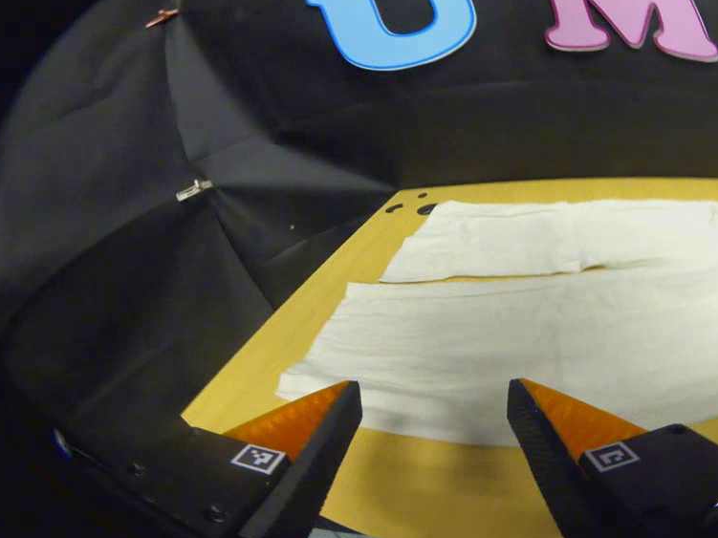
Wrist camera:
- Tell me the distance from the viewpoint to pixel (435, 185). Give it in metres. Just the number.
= 0.700
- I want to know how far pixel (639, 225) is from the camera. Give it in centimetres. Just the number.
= 31.9
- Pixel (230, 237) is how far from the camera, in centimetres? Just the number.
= 81.1
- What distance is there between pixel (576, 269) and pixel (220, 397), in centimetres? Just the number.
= 51.9
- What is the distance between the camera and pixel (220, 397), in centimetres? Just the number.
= 36.6
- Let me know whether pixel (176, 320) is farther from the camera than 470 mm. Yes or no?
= yes
